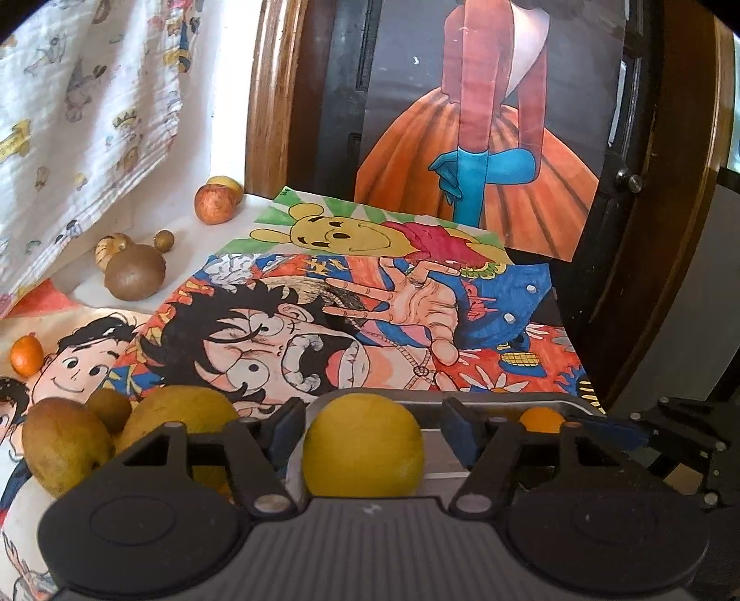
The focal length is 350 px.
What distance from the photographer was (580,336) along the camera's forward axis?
91.5 centimetres

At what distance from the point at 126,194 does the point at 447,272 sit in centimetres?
38.5

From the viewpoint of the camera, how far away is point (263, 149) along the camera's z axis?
1.626 feet

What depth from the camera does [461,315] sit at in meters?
0.300

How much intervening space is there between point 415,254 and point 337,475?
13.17 inches

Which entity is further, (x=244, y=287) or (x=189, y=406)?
(x=244, y=287)

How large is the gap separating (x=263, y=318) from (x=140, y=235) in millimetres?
260

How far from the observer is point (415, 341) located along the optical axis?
0.271 metres

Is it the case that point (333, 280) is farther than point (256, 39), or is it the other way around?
point (256, 39)

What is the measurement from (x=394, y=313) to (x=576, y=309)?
0.818 metres

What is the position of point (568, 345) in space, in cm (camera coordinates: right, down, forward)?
(18.0, 2.2, 27.8)

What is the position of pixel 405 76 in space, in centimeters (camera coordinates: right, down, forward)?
(6.8, -52.0, 58.9)

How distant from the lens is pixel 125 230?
0.329 m

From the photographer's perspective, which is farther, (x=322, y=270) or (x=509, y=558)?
(x=322, y=270)

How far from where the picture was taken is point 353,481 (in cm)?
12.5

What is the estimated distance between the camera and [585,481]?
0.057 meters

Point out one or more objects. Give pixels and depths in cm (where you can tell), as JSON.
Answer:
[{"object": "apple", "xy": [215, 204], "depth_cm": 41.7}, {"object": "lemon", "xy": [363, 444], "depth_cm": 13.1}, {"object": "worktop", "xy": [218, 241], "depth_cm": 39.4}, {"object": "cloth", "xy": [93, 93]}, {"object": "orange", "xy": [27, 355]}]

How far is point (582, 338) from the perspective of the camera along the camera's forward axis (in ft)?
2.954
